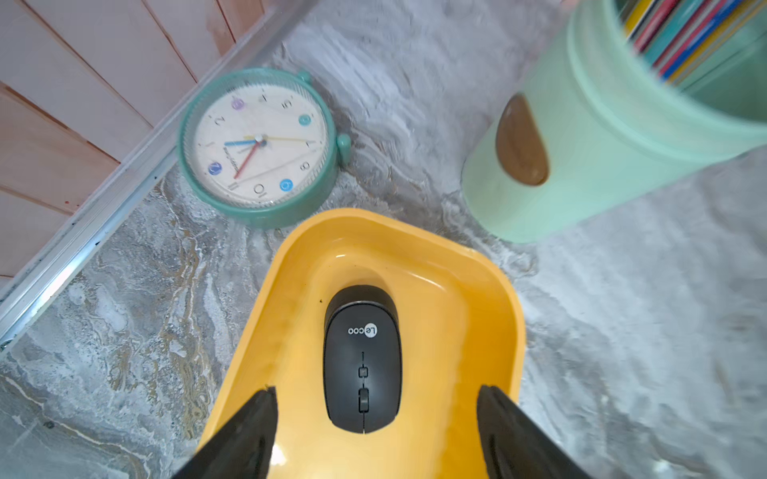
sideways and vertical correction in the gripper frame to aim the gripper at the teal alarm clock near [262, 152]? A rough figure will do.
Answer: 4 inches left, 2 inches up
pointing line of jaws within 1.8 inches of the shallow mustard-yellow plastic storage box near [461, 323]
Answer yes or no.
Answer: no
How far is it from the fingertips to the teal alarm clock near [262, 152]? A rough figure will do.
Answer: 8 inches
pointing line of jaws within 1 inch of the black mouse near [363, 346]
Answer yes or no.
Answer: no
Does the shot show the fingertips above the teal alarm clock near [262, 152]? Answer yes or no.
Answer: no
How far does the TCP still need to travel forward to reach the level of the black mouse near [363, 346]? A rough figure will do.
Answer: 3 inches
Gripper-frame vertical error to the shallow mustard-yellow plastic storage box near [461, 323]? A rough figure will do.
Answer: 3 inches down
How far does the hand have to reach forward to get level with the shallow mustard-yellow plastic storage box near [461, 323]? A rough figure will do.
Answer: 5 inches
